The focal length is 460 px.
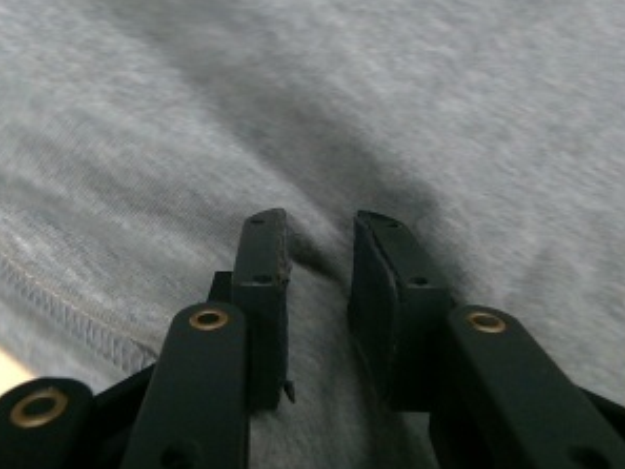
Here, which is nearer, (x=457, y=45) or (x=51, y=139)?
(x=51, y=139)

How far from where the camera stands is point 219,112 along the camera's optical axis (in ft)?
0.429

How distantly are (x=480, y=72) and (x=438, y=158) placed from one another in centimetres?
3.4

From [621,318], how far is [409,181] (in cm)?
5.7

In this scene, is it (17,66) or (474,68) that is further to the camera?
(474,68)

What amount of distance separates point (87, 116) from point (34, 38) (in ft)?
0.096

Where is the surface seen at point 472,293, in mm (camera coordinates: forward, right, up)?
(108, 37, -14)

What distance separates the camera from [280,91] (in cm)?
13.3

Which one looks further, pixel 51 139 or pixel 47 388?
pixel 51 139

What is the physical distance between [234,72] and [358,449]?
0.105m

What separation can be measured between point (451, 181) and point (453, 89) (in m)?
0.036

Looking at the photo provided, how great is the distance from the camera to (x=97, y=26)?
0.118 meters

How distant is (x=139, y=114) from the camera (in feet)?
0.379

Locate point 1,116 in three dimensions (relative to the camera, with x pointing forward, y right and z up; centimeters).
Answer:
(10.4, -7.4, 2.8)

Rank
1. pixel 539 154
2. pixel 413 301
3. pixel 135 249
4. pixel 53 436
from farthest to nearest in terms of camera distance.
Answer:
pixel 539 154 > pixel 135 249 > pixel 413 301 > pixel 53 436

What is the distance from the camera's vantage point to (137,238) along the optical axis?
0.101 m

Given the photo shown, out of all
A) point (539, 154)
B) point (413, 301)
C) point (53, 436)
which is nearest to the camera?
point (53, 436)

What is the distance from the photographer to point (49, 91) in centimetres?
10.9

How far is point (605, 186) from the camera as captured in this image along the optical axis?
0.119m

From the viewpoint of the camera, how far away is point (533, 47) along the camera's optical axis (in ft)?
0.453

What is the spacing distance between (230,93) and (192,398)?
9.9cm

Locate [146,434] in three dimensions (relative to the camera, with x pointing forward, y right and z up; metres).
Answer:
(0.049, -0.018, -0.022)

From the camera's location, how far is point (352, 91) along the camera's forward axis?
0.134 m
